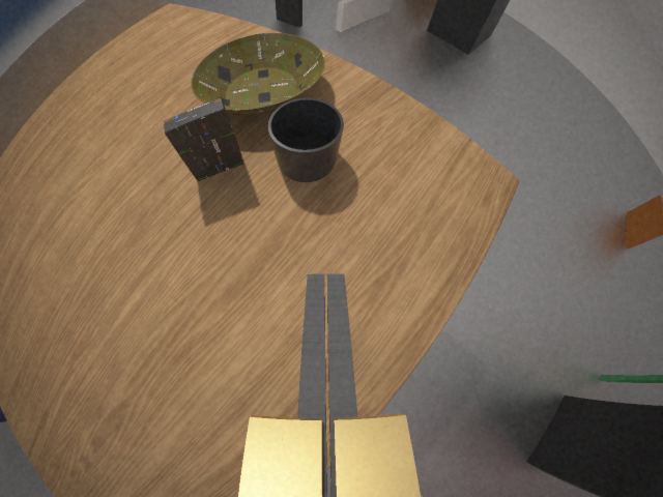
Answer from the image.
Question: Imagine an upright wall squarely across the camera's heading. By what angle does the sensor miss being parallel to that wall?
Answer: 73 degrees

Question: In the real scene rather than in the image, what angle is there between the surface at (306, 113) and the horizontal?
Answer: 87 degrees

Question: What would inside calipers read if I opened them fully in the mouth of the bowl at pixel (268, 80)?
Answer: 18.5 cm

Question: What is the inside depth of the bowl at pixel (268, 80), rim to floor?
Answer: 4.7 cm

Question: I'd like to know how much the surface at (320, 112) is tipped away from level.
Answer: 88 degrees

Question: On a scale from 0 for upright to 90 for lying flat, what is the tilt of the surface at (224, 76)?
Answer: 43 degrees

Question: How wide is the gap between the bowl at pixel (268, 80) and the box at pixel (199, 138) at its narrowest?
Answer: 2.7 cm

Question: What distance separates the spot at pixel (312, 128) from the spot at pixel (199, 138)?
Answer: 13.9 cm

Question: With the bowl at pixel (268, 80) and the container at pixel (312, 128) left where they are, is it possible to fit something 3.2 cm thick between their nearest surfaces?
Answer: No

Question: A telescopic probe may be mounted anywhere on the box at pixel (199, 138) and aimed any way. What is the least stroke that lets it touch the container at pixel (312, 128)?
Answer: 3.8 cm

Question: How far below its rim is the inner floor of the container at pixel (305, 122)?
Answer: 6.0 cm

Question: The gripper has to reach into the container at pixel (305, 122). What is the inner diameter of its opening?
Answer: 7.3 cm

